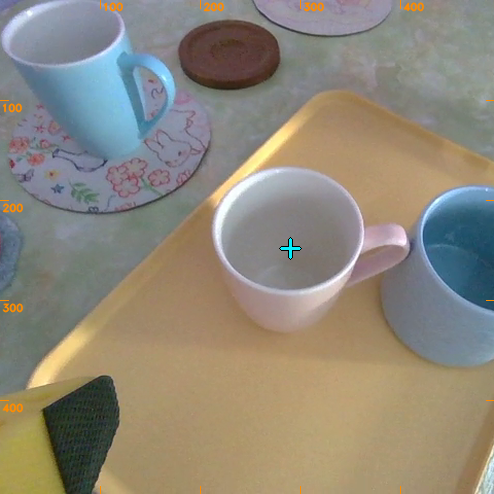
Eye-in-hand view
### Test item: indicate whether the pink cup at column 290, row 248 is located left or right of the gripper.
left

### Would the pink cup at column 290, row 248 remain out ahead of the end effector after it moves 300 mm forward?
no

